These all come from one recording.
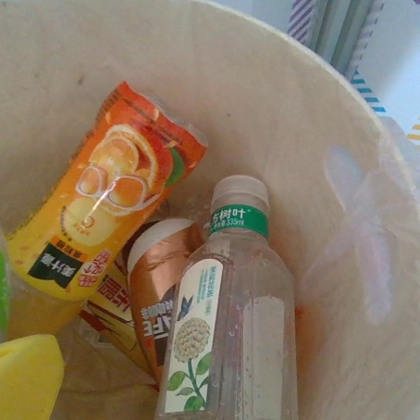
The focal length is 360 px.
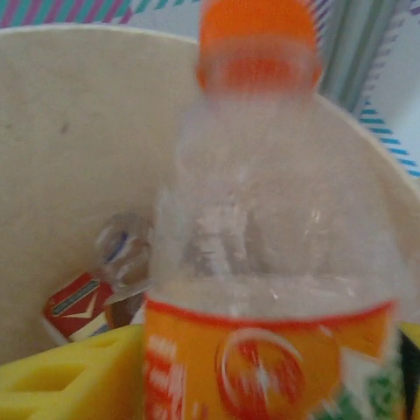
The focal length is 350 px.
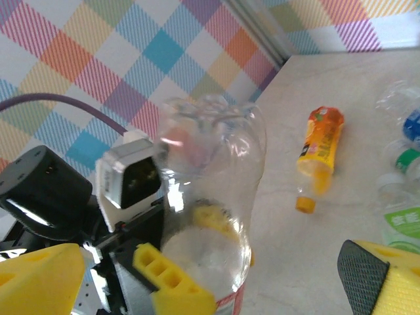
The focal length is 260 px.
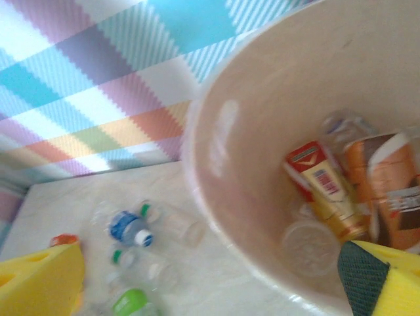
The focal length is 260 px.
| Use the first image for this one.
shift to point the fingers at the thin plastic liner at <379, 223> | 58 mm to the right, then 3 mm up. |
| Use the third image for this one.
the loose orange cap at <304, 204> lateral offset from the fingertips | 157 mm to the right. |
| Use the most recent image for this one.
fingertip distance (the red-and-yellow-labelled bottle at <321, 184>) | 274 mm. |
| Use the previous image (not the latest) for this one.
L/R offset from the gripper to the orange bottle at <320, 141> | 197 mm to the right. |
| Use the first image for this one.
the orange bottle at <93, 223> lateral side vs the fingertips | Left. |
